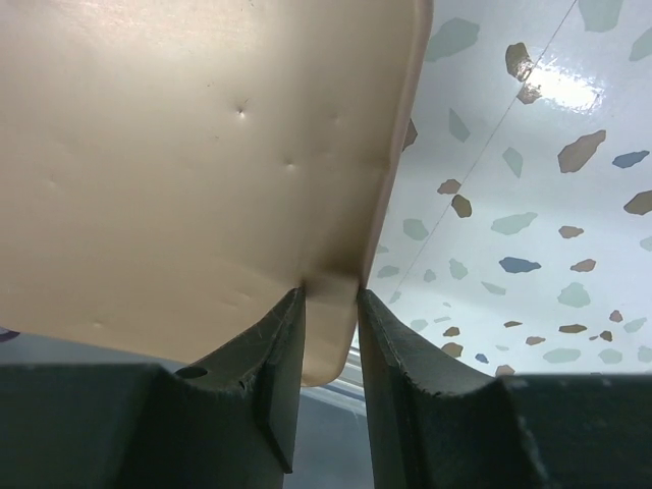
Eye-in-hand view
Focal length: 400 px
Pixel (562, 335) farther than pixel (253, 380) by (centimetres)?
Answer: 16.6
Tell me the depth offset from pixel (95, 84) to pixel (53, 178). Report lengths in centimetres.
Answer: 2.4
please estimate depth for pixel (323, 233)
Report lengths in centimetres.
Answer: 13.0
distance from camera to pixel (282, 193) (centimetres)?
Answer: 12.2
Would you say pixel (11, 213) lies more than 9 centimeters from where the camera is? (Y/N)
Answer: Y
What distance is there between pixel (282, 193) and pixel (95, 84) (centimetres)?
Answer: 5.8
